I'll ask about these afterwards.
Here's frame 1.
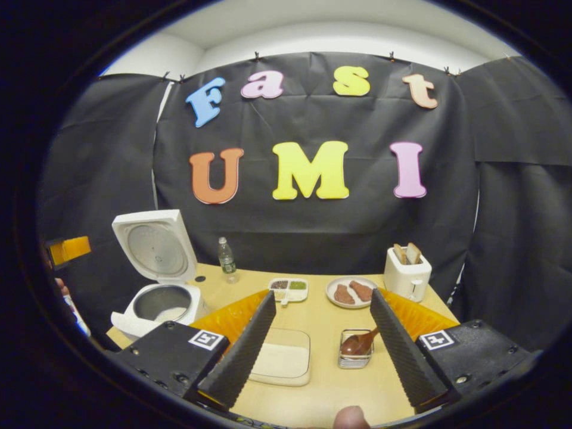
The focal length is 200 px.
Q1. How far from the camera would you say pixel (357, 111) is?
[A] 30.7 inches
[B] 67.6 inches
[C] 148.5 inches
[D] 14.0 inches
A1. [A]

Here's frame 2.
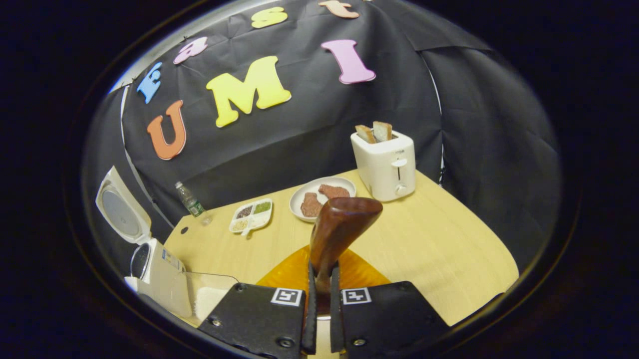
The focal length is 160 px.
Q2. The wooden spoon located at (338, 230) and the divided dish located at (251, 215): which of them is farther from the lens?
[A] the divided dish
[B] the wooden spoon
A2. [A]

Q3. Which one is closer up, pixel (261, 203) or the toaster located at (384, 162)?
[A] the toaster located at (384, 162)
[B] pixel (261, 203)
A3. [A]

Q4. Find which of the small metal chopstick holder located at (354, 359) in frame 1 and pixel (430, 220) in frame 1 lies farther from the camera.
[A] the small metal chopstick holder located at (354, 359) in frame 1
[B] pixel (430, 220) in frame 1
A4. [B]

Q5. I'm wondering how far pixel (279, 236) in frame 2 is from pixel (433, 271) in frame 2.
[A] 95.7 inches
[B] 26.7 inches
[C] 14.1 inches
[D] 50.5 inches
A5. [C]

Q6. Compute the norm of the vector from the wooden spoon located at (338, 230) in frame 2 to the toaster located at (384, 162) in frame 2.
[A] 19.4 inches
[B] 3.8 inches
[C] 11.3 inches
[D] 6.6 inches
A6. [C]

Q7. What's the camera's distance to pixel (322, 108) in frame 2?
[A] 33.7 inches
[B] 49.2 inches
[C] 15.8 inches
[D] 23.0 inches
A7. [D]

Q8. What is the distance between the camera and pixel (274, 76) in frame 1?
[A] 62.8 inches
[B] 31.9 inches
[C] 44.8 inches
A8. [B]

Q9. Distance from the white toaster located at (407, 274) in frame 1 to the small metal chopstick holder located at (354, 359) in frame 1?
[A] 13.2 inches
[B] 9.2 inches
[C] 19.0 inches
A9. [A]

